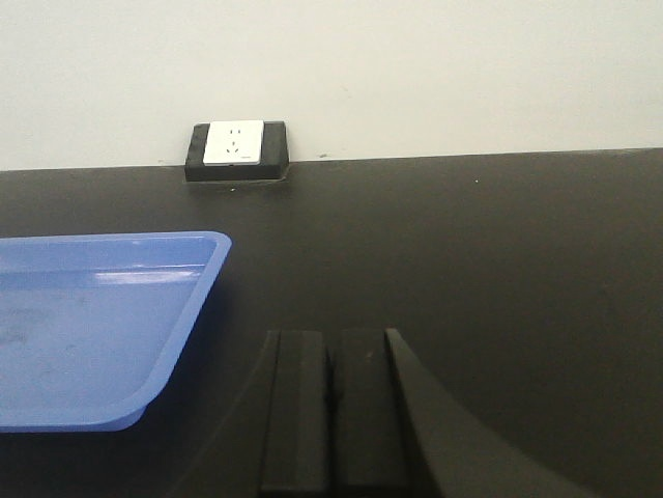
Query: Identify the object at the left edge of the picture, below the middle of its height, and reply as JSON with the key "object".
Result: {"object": "tray"}
Query: Is it the case that the blue tray at (94, 332) is closer to the camera than the spot at pixel (234, 182)? True or false?
Result: True
Query: How much distance lies between the spot at pixel (234, 182) and the blue tray at (94, 332), point to point?
Result: 36.6 centimeters
Query: By what amount is the spot at pixel (36, 149) deeper than the spot at pixel (263, 311)?
Result: 41.3 centimeters
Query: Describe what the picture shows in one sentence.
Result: A blue tray lies on a dark tabletop on the left, with a white-faced power outlet in a black housing against a pale wall behind it and dark gripper fingers reaching in from the bottom.
Query: Which of these two is further from the camera: the spot at pixel (638, 181), the spot at pixel (523, 461)?
Result: The spot at pixel (638, 181)
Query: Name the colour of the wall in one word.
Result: White
